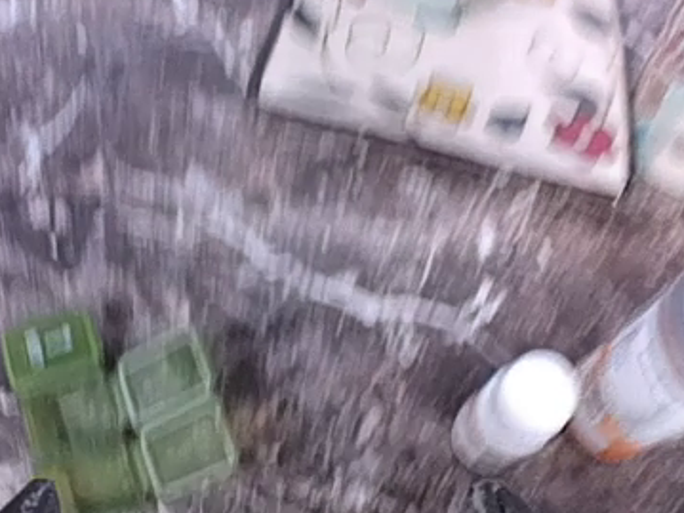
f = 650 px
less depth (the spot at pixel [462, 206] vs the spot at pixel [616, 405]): spot at pixel [616, 405]
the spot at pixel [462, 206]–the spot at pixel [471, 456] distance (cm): 12.8
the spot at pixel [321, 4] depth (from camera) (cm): 36.7
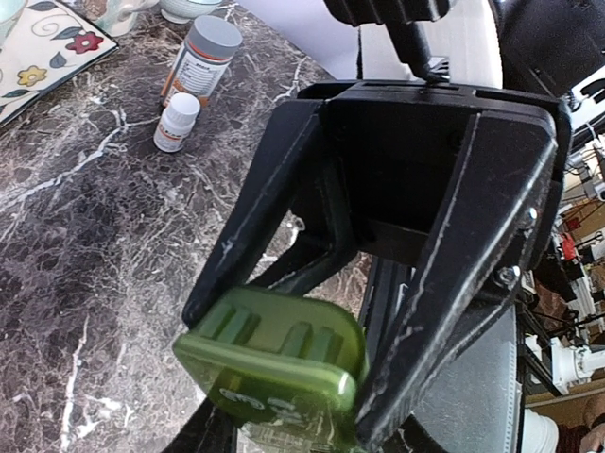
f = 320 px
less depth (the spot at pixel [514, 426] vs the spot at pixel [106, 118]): spot at pixel [106, 118]
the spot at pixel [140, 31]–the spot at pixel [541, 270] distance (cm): 365.3
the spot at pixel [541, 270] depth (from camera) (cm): 265.5
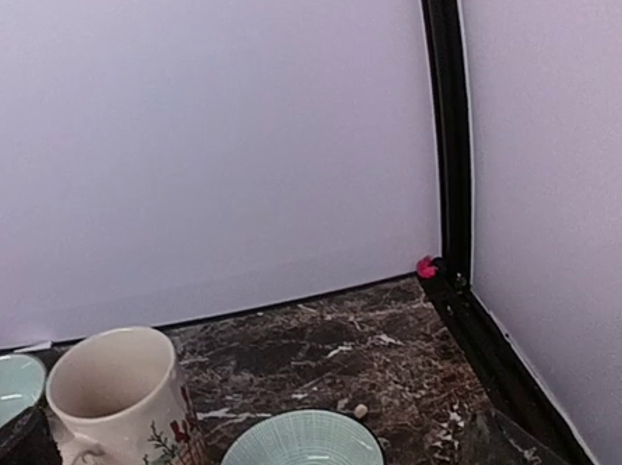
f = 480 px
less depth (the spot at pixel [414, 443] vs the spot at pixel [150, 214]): spot at pixel [414, 443]
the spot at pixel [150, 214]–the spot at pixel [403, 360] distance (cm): 31.1
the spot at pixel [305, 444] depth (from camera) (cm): 33.0
